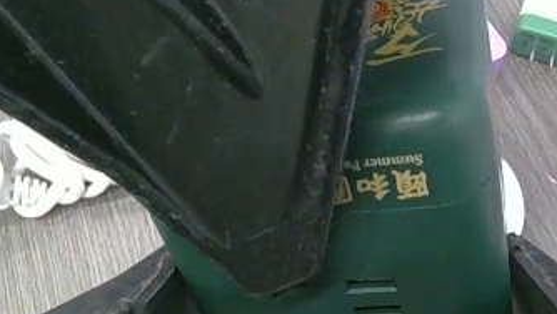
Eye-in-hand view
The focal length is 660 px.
Suppose a tracker confused the two and placed the plug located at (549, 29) at the dark green adapter's location. In the image, is its error toward the left or right?
=> left
Turning the picture a quarter turn clockwise, is the dark green adapter then above or below the plug?
=> above
Would the plug lead if the dark green adapter and the plug got reeled in toward the camera together?
=> no
